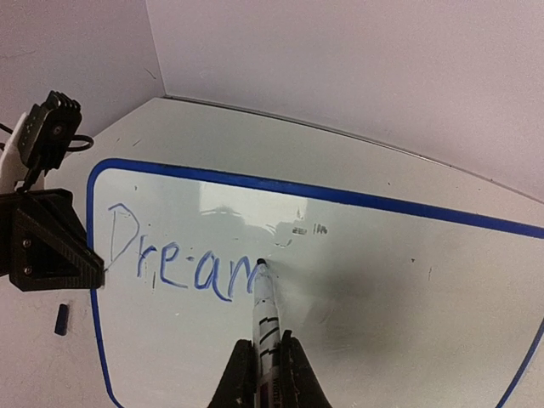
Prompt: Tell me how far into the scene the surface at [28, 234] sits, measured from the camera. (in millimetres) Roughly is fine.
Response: It's 154 mm away.

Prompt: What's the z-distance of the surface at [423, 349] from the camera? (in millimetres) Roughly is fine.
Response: Its depth is about 131 mm.

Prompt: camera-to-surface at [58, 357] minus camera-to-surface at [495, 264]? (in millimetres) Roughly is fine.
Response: Roughly 135 mm farther from the camera.

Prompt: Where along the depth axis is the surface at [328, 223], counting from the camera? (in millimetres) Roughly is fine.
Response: 129 mm.

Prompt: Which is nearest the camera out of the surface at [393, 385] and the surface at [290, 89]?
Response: That would be the surface at [393, 385].

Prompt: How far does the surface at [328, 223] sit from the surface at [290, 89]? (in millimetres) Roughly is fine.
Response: Around 515 mm, point to point.

